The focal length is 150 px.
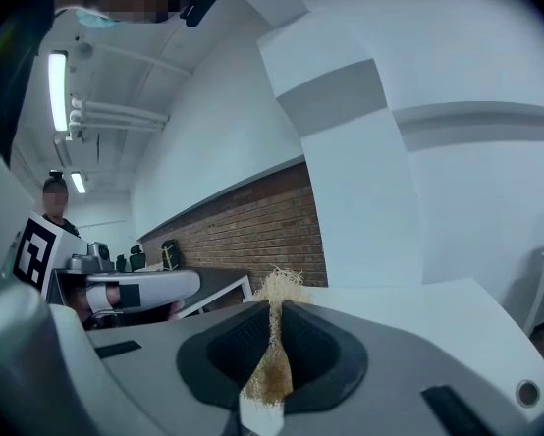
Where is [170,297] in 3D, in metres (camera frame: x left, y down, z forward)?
(0.090, 0.068, 0.106)

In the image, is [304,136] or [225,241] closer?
[304,136]

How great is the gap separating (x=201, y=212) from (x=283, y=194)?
0.965 m

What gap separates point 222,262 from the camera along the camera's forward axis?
135.7 cm

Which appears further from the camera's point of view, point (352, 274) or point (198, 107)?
point (198, 107)

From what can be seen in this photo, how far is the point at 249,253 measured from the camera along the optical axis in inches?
44.72

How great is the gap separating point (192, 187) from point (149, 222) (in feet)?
6.147

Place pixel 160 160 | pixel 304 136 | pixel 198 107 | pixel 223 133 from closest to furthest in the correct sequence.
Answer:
1. pixel 304 136
2. pixel 223 133
3. pixel 198 107
4. pixel 160 160

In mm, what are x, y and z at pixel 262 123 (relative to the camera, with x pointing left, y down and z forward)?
(57, -560, 803)

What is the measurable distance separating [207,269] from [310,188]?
1.294 m

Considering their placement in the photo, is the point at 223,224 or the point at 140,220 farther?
the point at 140,220

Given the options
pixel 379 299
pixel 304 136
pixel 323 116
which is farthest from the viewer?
pixel 304 136

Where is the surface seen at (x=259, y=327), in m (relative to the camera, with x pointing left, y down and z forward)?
(0.009, 0.072, 0.084)

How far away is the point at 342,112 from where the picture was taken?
49.3 centimetres

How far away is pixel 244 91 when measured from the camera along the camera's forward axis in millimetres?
859

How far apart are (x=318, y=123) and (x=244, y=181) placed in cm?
56.2

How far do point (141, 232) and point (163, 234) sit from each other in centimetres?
132.0

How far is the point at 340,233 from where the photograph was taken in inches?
22.77

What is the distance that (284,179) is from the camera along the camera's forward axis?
0.908 m

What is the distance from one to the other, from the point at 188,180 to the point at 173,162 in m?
0.462

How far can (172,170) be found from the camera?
1.523 m

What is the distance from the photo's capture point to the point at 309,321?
6.9cm

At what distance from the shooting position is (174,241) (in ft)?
6.385
